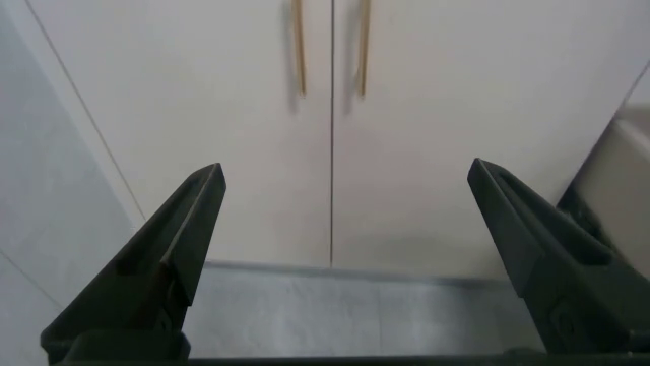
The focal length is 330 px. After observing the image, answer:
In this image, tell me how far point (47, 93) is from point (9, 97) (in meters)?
0.055

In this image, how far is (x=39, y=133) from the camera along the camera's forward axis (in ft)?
1.604

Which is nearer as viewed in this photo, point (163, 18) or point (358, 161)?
point (163, 18)

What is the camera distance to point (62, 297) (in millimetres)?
545

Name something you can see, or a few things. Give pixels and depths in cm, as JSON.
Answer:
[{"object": "cabinet doors", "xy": [338, 120], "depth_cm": 49.9}]

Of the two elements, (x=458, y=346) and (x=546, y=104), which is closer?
(x=546, y=104)

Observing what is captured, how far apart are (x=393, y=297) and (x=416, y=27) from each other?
623 millimetres

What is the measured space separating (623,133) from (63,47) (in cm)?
80.4

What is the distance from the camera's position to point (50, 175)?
0.511 meters

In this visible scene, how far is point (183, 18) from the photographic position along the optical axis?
1.374 feet

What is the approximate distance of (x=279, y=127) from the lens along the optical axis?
0.516 meters

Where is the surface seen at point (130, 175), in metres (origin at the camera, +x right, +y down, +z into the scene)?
(-0.360, -0.026, 0.610)

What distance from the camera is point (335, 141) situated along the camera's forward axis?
524mm

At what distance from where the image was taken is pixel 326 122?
1.647 feet

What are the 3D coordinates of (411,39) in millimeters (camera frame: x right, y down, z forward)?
(111, -189, 412)

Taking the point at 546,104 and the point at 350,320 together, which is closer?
the point at 546,104

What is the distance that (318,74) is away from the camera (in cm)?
45.4

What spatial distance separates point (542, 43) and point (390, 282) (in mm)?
616
